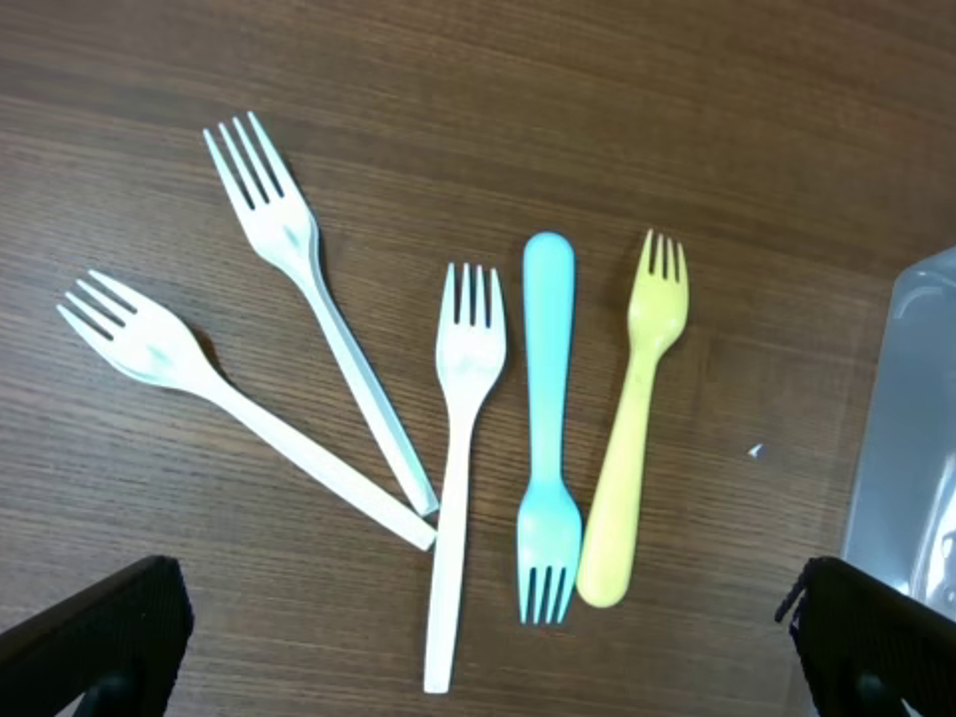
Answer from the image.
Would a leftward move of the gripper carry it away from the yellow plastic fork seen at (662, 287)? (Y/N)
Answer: Y
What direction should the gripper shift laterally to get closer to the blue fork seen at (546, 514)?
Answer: right
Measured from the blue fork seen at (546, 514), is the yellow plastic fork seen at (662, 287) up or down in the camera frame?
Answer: up
